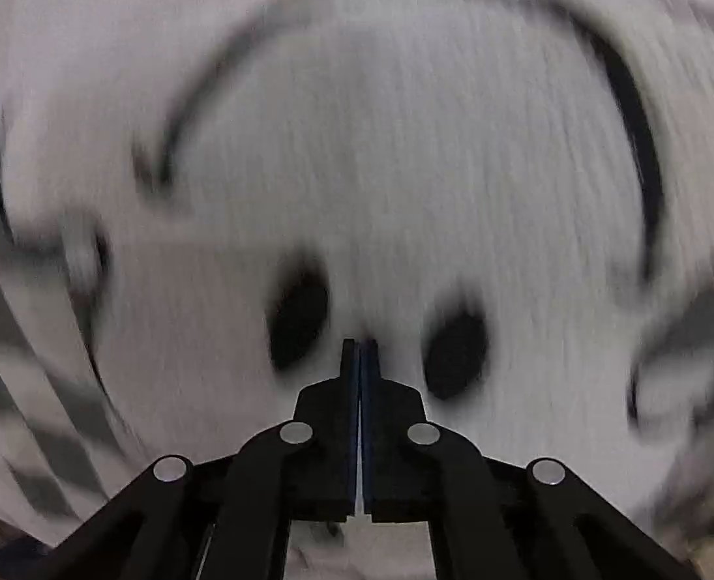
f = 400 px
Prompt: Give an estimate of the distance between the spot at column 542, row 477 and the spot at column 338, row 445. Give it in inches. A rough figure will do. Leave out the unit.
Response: 2

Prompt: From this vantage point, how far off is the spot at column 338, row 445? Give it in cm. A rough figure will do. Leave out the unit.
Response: 8

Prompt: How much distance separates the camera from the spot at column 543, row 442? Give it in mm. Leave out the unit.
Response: 136

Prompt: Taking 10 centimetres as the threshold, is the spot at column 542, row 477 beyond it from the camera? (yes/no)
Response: no

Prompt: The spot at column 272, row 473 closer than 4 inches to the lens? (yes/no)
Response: yes

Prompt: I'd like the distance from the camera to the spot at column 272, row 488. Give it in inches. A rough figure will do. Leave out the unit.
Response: 3

